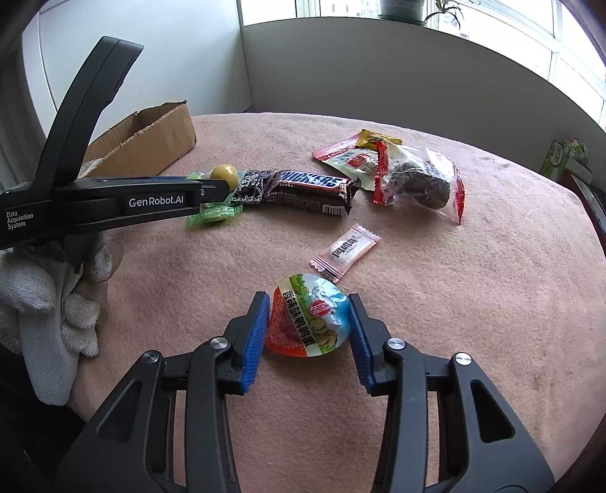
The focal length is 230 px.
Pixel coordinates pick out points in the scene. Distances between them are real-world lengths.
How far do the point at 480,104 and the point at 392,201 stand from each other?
67.2cm

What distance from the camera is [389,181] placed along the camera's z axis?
6.31 inches

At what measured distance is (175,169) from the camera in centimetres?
23.6

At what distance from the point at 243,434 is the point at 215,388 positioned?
5.7 cm

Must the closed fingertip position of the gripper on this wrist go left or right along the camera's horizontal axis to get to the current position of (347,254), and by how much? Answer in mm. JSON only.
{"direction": "right", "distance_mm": 26}

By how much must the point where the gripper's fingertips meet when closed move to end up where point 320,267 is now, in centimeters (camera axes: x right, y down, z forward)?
(0.9, -1.9, 1.1)

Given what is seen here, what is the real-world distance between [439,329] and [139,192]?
17.2 cm

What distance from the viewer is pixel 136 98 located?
1.053ft

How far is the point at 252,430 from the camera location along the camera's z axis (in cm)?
8.2

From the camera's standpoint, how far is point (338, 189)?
161 mm

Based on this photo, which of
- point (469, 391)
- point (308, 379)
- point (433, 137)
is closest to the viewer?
point (469, 391)

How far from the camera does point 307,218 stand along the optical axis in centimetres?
17.1

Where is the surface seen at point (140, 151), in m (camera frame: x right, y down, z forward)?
(-0.177, -0.095, 0.194)

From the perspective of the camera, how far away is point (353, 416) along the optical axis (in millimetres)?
85

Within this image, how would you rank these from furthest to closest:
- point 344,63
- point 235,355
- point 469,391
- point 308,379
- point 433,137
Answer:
1. point 344,63
2. point 433,137
3. point 308,379
4. point 235,355
5. point 469,391

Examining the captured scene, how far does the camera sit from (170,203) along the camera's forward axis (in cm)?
10.8

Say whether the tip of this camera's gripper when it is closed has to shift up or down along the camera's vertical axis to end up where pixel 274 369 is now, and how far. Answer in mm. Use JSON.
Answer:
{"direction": "down", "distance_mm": 29}

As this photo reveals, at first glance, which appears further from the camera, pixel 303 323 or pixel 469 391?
pixel 303 323

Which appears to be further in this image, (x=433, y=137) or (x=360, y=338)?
(x=433, y=137)

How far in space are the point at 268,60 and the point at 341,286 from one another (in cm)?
76.8

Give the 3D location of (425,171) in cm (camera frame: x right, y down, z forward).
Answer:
(8.8, -4.9, 14.7)

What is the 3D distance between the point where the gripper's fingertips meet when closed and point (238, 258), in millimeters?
54

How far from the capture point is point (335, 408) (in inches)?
3.49

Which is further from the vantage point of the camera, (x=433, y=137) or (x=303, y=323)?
(x=433, y=137)

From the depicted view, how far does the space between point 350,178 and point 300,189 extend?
0.051 metres

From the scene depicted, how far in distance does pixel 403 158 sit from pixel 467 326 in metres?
0.125

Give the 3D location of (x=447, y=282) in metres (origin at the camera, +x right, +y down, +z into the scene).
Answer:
(0.092, 0.028, 0.128)
